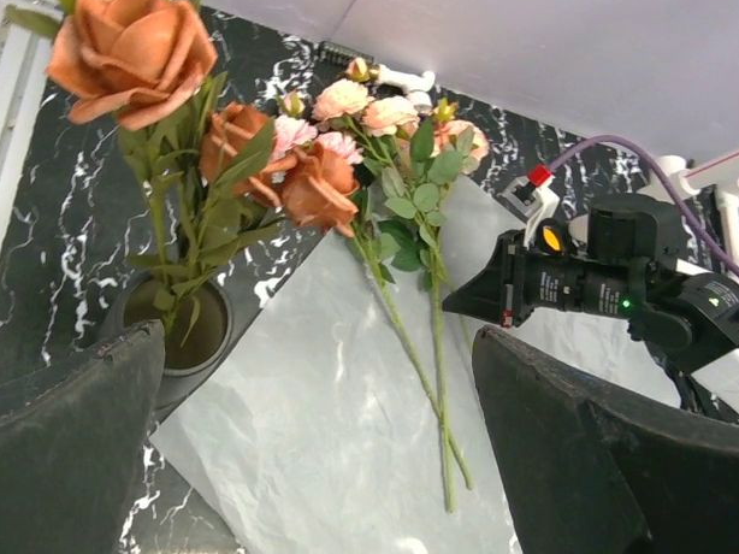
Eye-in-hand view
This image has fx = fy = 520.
Measured from the fingertips, the vase is 19.3cm away.
The fingertips would draw level with the peach rose @ (132,59) after a forward move of 7.4cm.
The lateral move that lines the hand up with the peach rose @ (132,59) is 5.8cm to the left.
